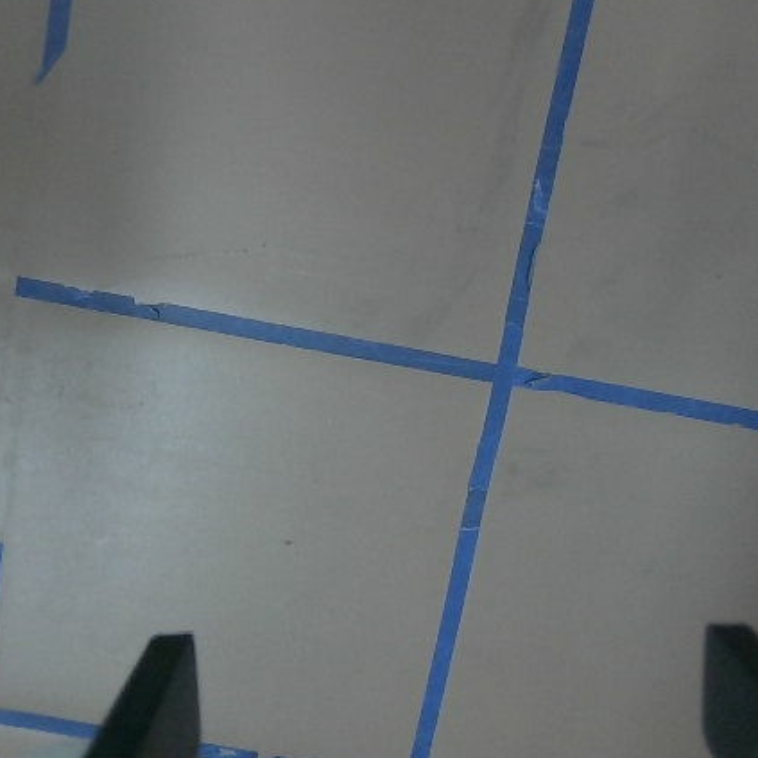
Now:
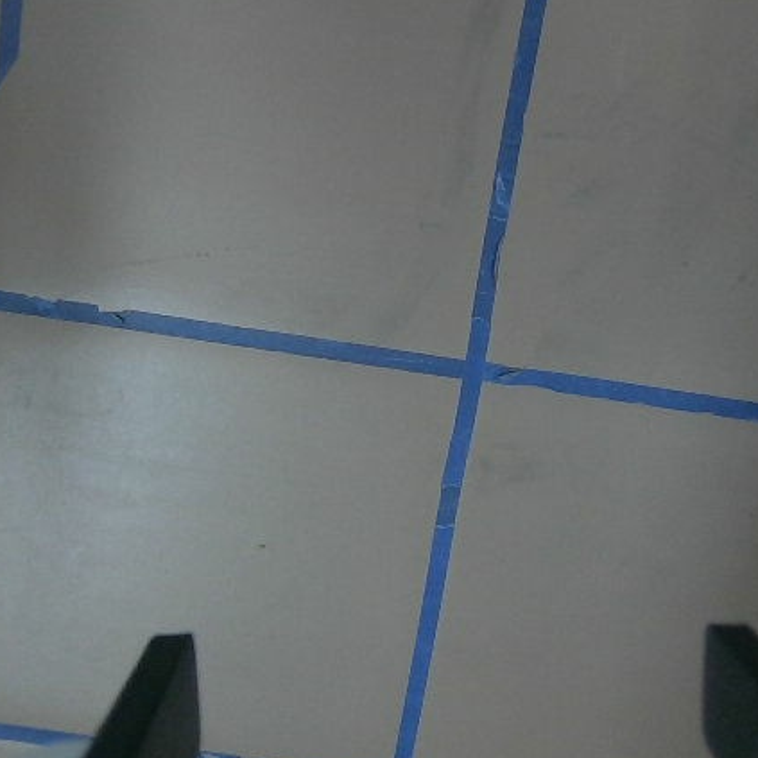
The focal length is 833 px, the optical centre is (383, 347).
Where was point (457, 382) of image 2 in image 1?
[488, 386]
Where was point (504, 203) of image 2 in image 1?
[541, 209]
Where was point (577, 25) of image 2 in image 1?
[621, 36]
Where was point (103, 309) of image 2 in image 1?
[139, 301]
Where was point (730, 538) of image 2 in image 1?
[753, 550]
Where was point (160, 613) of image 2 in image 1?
[183, 607]
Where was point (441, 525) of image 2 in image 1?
[466, 528]
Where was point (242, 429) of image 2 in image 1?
[273, 425]
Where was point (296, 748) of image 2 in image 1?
[313, 745]
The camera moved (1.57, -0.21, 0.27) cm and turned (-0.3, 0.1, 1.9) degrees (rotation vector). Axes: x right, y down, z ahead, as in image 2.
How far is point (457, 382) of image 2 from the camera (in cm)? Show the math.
In image 1: (488, 386)
Lens distortion: small
With the camera's turn undone = (488, 386) rotated by (0.3, -0.1, -1.9) degrees = (488, 378)
Parallax in x = 488 - 457 = 31 px
Pixels from centre = 488 - 383 = 105 px
Depth = (focal length × move right - pixels from centre × move ahead) / parallax = (833 × 1.57 - 105 × 0.27) / 31 = (1307.81 - 28.35) / 31 = 1279.46 / 31 = 41.3 cm
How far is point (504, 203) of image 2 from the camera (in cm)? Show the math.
In image 1: (541, 209)
Lens distortion: small
With the camera's turn undone = (541, 209) rotated by (0.3, -0.1, -1.9) degrees = (535, 199)
Parallax in x = 535 - 504 = 31 px
Pixels from centre = 535 - 383 = 152 px
Depth = (focal length × move right - pixels from centre × move ahead) / parallax = (833 × 1.57 - 152 × 0.27) / 31 = (1307.81 - 41.04) / 31 = 1266.77 / 31 = 40.9 cm
